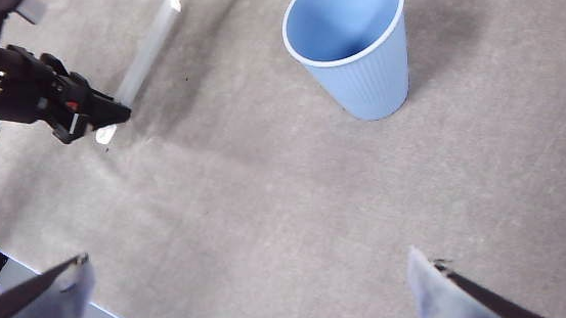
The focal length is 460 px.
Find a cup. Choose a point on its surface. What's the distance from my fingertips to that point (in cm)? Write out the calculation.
Where the fingertips would meet: at (255, 266), depth ≈ 13.4 cm
Cup: at (344, 19), depth ≈ 36.5 cm
Forward = object depth − fingertip depth = 36.5 − 13.4 = 23.1 cm
Right of the fingertips ≈ 7.0 cm
Down from the fingertips ≈ -15.0 cm
Straight-line distance = √(forward² + right² + down²) = √(23.1² + 7.0² + (-15.0)²) = 28.4 cm
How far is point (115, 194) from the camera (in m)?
0.49
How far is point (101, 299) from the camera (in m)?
0.45
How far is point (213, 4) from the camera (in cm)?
52.8
